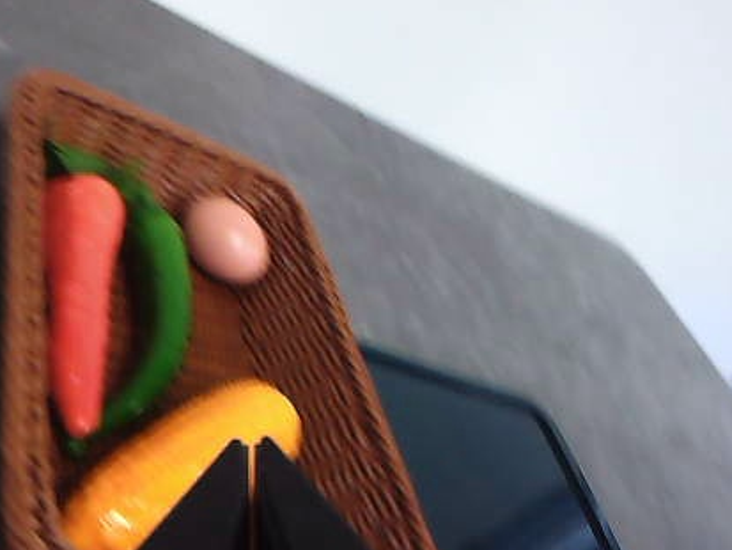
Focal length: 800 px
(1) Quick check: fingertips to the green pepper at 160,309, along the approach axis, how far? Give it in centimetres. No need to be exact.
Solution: 26 centimetres.
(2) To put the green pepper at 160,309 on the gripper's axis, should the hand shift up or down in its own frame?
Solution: Down.
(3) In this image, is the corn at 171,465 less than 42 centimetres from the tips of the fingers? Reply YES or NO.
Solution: YES.
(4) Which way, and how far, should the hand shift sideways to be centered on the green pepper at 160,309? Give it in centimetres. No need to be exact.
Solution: Left: 5 centimetres.
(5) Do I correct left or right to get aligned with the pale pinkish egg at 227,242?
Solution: Left.
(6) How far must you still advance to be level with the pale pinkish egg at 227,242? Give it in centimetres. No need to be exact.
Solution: 34 centimetres.
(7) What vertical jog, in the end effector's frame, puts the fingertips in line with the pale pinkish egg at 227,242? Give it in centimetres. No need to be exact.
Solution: Down: 8 centimetres.
